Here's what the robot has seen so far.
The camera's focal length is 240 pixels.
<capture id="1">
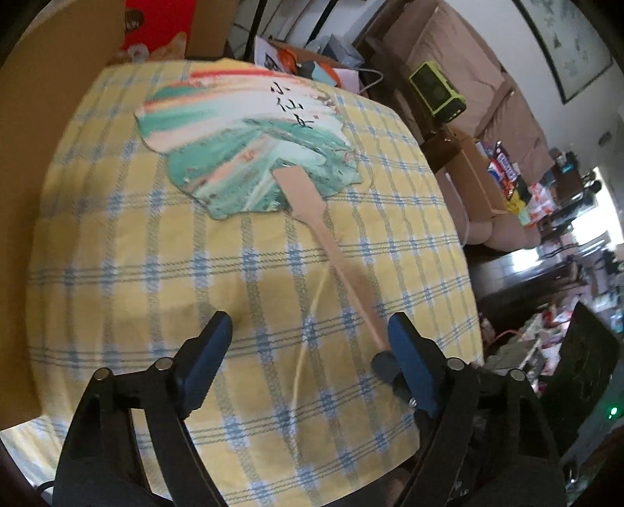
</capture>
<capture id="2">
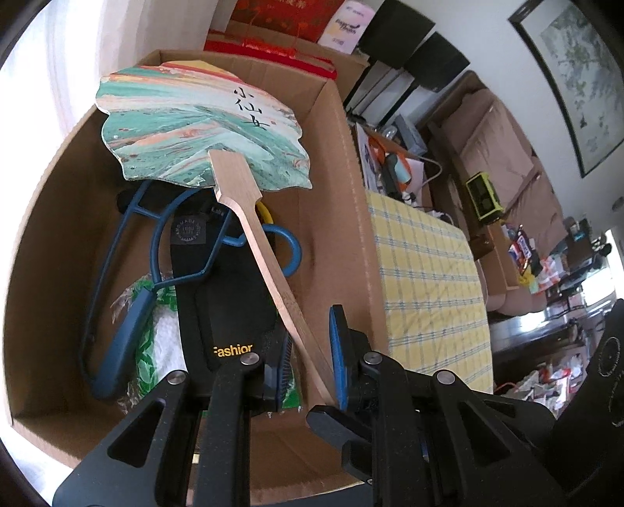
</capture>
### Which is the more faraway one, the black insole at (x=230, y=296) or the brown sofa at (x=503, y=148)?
the brown sofa

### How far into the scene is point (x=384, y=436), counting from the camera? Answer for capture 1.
13.0 cm

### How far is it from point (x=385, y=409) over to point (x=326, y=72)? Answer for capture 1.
72.0 cm

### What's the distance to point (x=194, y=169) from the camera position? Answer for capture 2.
11.5 cm

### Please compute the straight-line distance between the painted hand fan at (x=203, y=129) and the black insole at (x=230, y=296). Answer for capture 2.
13.2 cm

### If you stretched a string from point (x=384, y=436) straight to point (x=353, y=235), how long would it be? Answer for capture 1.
15.5 cm

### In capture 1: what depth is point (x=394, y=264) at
18.7 cm

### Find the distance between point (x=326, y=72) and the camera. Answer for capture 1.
52.9 cm

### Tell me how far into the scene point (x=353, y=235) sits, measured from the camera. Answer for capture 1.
17.9 cm

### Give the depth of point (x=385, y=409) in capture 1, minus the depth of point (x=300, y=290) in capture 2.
-9.3 cm

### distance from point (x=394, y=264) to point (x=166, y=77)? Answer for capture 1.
27.6 cm

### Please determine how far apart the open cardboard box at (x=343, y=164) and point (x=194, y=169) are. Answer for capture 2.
11.9 cm

